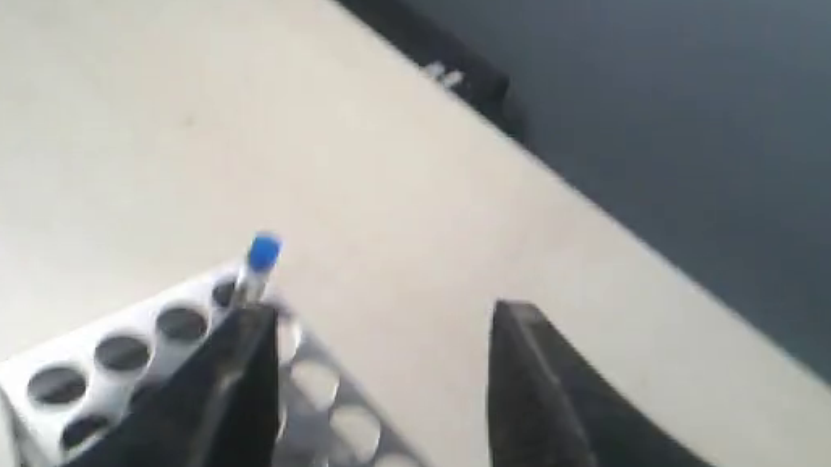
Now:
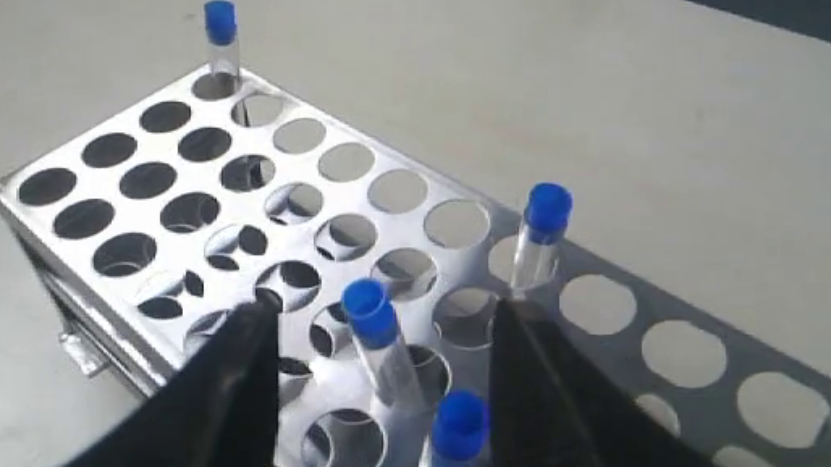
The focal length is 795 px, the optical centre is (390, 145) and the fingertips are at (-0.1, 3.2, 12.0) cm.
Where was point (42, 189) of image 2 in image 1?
[52, 390]
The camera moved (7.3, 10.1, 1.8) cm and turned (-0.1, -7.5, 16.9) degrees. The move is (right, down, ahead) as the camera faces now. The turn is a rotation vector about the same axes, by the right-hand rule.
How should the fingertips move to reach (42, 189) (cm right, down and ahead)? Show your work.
Match in image 1: (52, 390)
Lens distortion: small
Without the rotation = (52, 390) rotated by (0.1, 7.5, -16.9) degrees = (248, 448)
Shift in y = 448 - 189 = 259 px
Pixels from centre = 448 - 145 = 303 px
Depth = (focal length * move down - pixels from centre * move ahead) / shift = (795 * 10.1 - 303 * 1.8) / 259 = (8029.5 - 545.4) / 259 = 7484.1 / 259 = 28.9 cm
Right of the camera ≈ -12.5 cm
Down from the camera ≈ 1.6 cm
Offset = (right, down, depth) - fingertips = (-12.5, 1.6, 28.9) - (-0.1, 3.2, 12.0) = (-12.4, -1.6, 16.9) cm
Between the fingers? no
